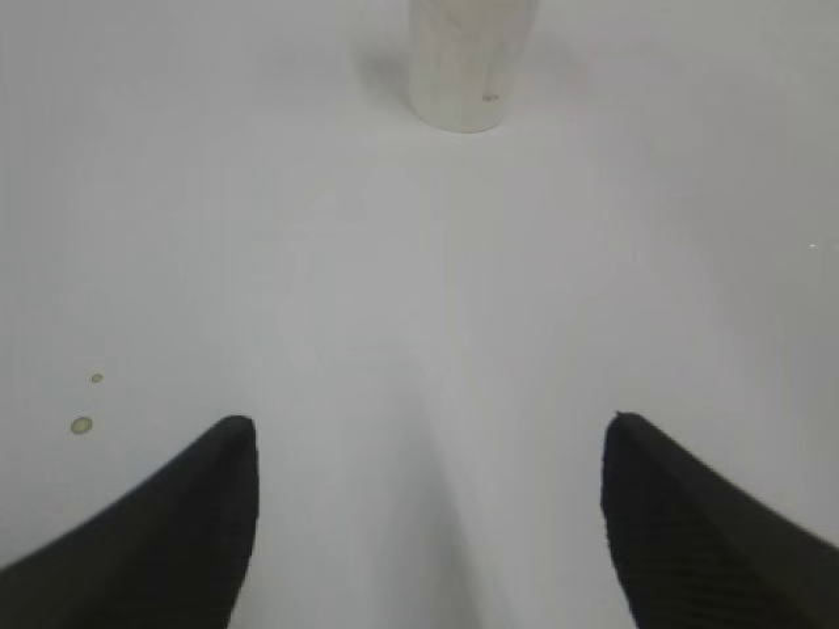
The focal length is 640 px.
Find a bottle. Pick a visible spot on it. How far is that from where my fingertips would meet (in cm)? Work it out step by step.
Where the fingertips would meet: pixel (432, 463), depth ≈ 12.0 cm
Bottle: pixel (467, 42), depth ≈ 29.6 cm
Forward = object depth - fingertip depth = 29.6 - 12.0 = 17.6 cm
Right of the fingertips ≈ 1.9 cm
Down from the fingertips ≈ -14.7 cm
Total distance = √(forward² + right² + down²) = √(17.6² + 1.9² + (-14.7)²) = 23.0 cm
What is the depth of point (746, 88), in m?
0.395
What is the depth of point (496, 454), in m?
0.212
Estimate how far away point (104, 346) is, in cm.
22.6
